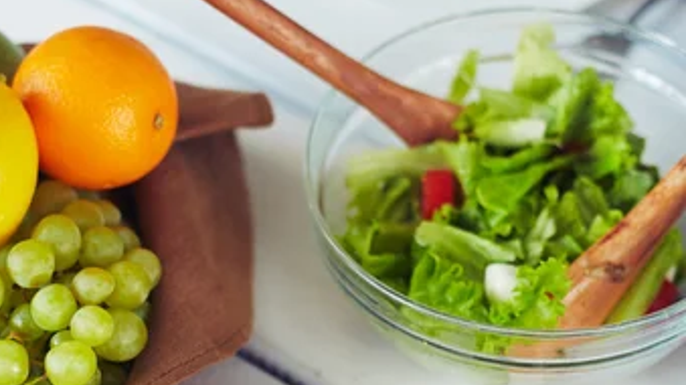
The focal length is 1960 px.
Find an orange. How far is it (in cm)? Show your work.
Location: (98, 106)
Edge pixels: (51, 37), (142, 175)
Apparent size = √((142 − 51)² + (175 − 37)²) = 165 px
True size ≈ 7.6 cm
Depth = focal length × true size / apparent size = 1960 × 7.6 / 165 = 90.3 cm
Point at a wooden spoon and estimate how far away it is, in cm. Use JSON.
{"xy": [251, 9], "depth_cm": 97.2}
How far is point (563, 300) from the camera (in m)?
0.935
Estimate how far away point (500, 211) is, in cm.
96.5
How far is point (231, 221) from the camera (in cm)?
100.1
